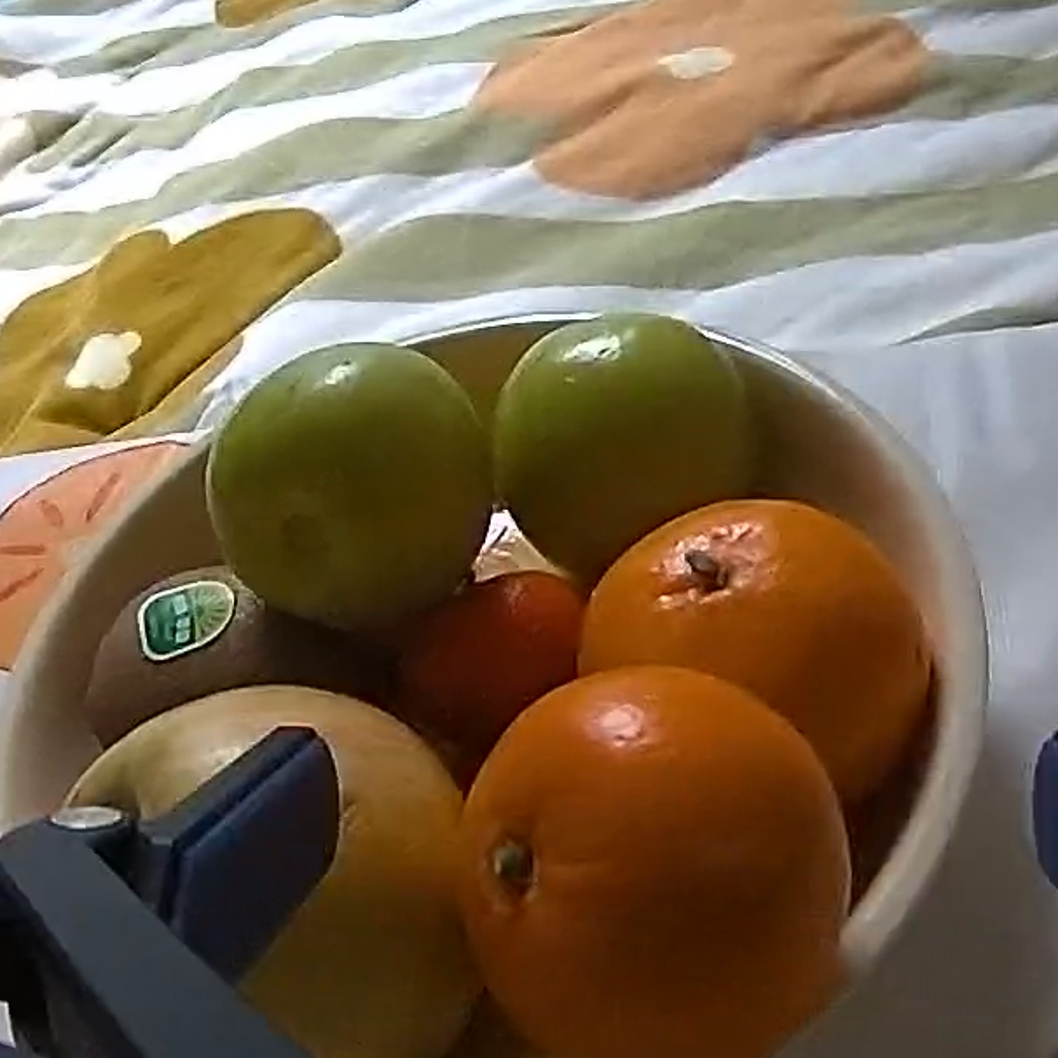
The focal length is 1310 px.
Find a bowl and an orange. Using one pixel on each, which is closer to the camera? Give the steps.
Bowl: pixel (837, 458), depth ≈ 25.6 cm
Orange: pixel (653, 828), depth ≈ 15.5 cm
Compare the depths: 15.5 < 25.6
Closer to the camera: orange
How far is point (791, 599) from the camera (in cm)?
20.2
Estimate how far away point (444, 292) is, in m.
0.673
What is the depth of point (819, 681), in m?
0.198
